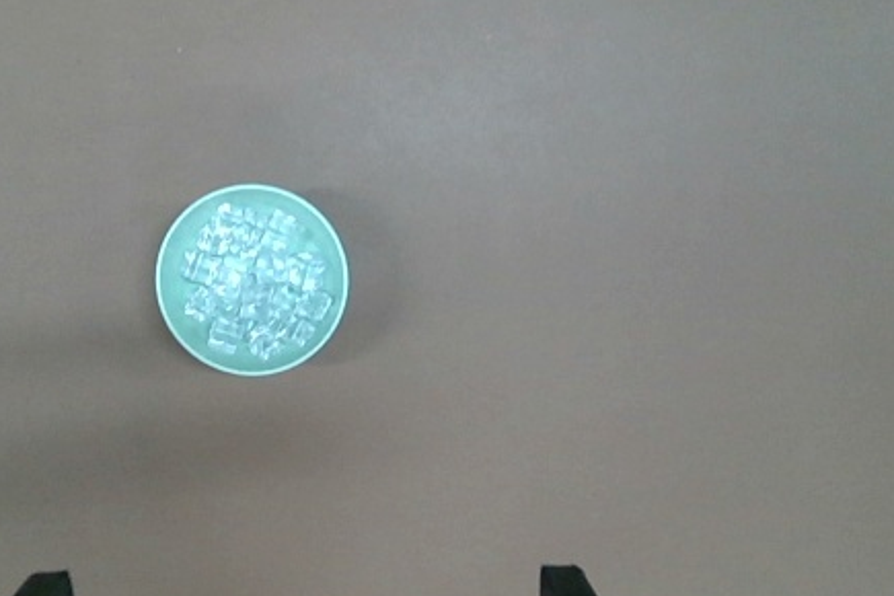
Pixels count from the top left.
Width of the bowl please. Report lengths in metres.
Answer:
0.136 meters
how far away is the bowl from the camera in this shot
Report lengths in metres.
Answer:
0.570 meters
